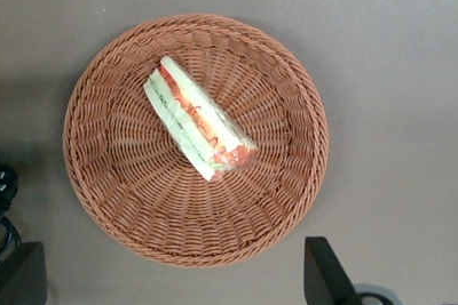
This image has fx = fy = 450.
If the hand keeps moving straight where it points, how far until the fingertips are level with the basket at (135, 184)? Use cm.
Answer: About 36.5 centimeters.
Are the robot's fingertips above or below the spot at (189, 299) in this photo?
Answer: Above.
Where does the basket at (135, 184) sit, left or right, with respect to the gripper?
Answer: Left.
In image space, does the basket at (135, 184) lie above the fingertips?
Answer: Yes.
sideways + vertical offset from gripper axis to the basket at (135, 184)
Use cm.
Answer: Left 11.0 centimeters / down 12.1 centimeters.
